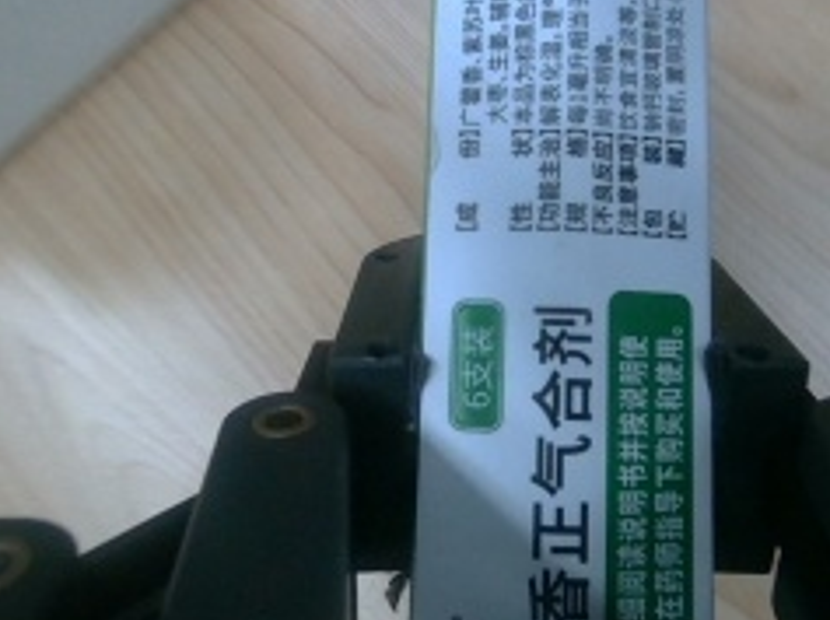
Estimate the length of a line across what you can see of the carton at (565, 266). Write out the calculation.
Physical size ≈ 3.0 cm
Opposite edges: (425, 266), (709, 266)
Size in pixels = 709 − 425 = 284 px
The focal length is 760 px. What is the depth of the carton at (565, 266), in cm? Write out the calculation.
Distance from the camera = focal length × physical size ÷ size in pixels = 760 × 3.0 ÷ 284 = 8.0 cm
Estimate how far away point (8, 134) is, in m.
0.223
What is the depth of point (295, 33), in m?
0.242
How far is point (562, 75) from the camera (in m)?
0.082
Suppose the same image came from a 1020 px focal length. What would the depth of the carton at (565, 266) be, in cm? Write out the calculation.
Distance from the camera = focal length × physical size ÷ size in pixels = 1020 × 3.0 ÷ 284 = 10.8 cm
